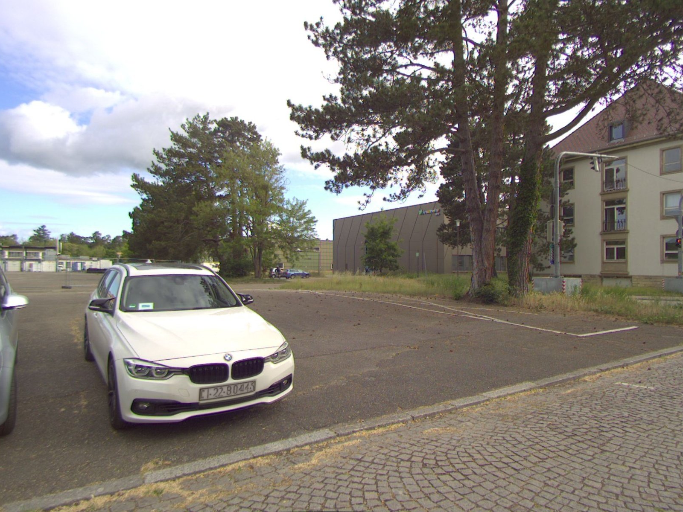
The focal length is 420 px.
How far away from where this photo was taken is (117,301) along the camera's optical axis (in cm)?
475

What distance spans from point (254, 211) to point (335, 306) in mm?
31716

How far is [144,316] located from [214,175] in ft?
129

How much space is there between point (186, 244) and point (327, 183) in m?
33.9

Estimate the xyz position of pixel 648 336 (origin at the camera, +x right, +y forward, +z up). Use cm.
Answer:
(663, 928, -168)

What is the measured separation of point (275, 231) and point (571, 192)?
2933 cm

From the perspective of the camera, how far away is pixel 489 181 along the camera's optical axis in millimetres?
16102

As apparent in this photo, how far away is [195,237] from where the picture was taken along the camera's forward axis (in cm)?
4467

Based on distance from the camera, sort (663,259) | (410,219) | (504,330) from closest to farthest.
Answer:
(504,330)
(663,259)
(410,219)

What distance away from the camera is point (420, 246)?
192 ft

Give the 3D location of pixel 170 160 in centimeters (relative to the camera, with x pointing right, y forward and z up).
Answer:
(-1963, 4786, 1057)

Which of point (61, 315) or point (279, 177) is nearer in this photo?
point (61, 315)

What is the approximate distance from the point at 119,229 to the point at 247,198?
1676 inches

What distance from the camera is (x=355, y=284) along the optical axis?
79.9ft

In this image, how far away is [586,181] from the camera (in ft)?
133

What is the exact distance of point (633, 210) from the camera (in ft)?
122

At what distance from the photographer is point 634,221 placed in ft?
121

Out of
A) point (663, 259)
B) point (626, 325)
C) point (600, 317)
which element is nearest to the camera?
point (626, 325)

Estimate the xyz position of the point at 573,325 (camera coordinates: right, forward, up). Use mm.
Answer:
(5795, 10670, -1664)

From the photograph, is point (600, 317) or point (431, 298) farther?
point (431, 298)

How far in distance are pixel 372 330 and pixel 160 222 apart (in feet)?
126

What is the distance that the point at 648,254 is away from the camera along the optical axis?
3611 cm

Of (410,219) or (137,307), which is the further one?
(410,219)
